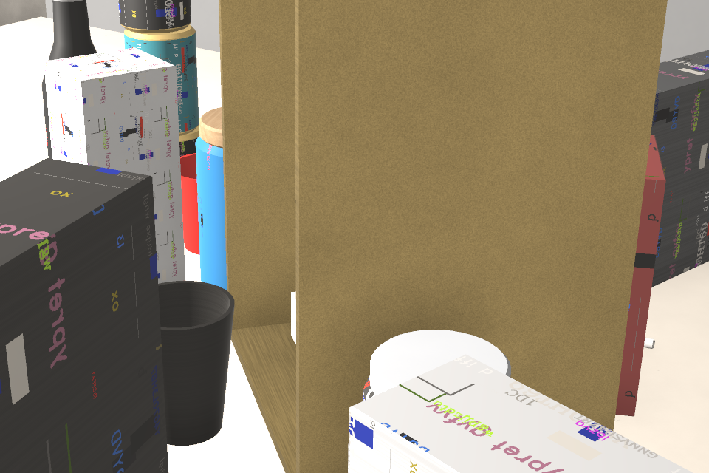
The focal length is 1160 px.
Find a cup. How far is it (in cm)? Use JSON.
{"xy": [194, 358], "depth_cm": 72.8}
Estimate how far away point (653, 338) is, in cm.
90.8
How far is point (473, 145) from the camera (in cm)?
63.8
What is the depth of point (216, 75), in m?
1.58
